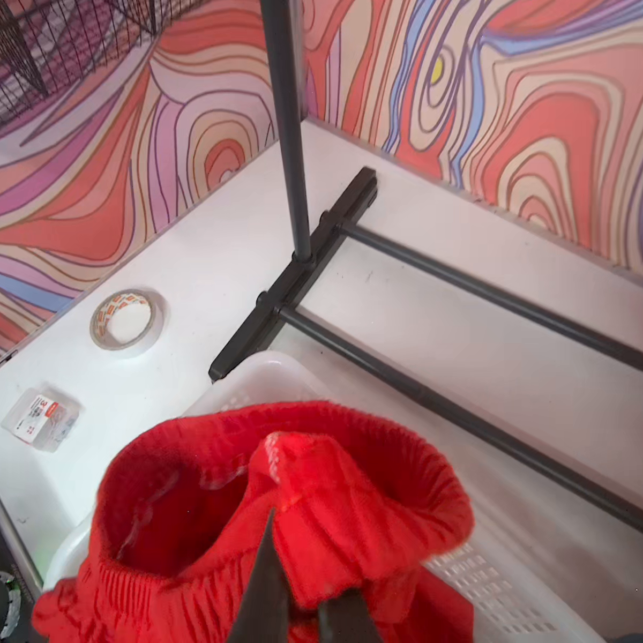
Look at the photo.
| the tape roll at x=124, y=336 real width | 0.104 metres |
